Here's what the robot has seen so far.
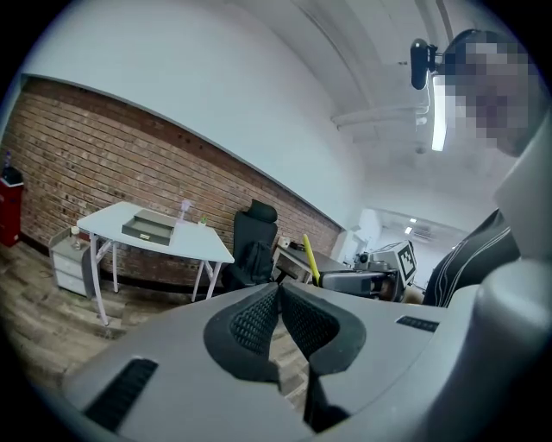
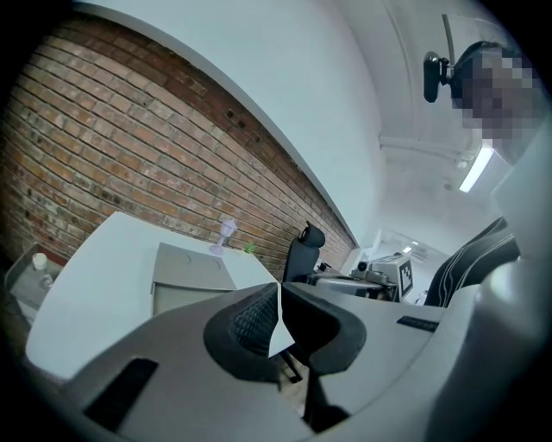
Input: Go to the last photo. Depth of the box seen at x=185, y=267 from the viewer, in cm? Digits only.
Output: 32.2
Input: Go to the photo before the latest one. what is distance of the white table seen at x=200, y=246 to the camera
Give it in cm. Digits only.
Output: 66.0
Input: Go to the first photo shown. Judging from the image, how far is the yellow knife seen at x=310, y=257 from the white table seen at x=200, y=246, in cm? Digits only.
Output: 68.0
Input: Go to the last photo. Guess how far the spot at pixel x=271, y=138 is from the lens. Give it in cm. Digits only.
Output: 67.0
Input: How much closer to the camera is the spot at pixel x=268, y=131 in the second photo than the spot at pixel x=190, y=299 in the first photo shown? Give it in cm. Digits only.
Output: 41.9
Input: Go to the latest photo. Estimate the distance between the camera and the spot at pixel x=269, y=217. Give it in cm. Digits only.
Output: 87.3
